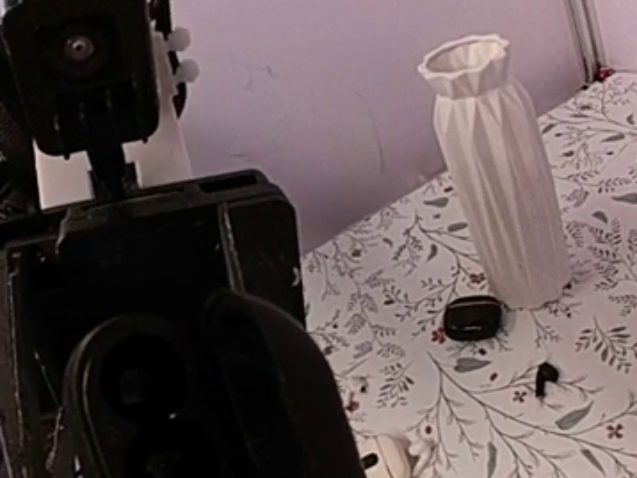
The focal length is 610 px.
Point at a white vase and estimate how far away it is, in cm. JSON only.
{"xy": [486, 125], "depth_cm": 43.0}
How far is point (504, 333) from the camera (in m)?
0.532
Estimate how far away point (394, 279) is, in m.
0.648
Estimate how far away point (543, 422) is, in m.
0.447
